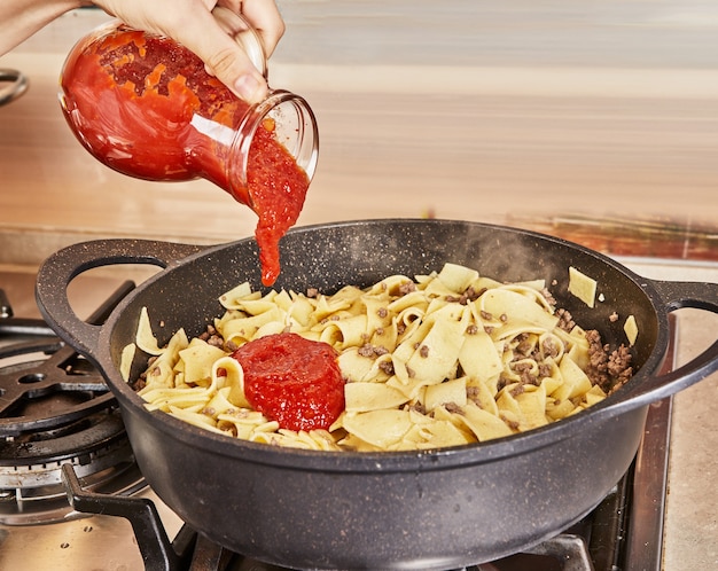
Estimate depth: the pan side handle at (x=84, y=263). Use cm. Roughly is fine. 70 cm.
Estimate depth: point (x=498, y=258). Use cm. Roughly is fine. 78 cm.
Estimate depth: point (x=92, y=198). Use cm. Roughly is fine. 97 cm.
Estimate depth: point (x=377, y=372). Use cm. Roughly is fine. 71 cm.
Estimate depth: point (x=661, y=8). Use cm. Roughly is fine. 82 cm.
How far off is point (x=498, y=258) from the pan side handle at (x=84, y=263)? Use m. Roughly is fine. 0.23 m.
